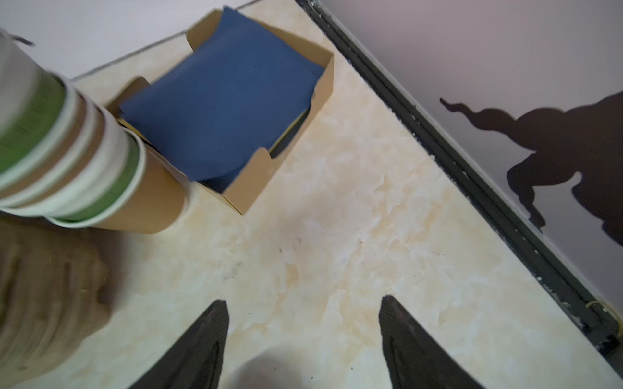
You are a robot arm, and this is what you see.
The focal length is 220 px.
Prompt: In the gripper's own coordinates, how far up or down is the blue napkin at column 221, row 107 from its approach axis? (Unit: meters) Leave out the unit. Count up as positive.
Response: 0.050

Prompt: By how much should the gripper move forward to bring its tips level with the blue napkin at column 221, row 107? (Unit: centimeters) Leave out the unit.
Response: 19.0

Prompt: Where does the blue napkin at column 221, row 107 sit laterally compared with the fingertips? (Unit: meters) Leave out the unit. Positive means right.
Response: -0.086

